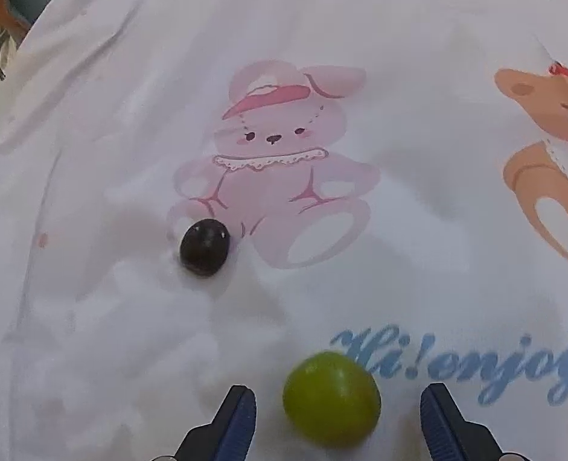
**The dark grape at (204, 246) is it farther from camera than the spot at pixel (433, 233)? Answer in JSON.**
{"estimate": true}

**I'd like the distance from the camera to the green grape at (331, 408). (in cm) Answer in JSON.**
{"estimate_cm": 10.3}

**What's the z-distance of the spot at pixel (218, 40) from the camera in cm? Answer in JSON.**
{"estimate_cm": 26.7}

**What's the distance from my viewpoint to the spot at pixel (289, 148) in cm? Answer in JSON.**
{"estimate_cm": 19.3}

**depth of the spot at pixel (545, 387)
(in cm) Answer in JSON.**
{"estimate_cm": 9.3}

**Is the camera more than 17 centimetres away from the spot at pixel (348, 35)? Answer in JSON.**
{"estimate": true}

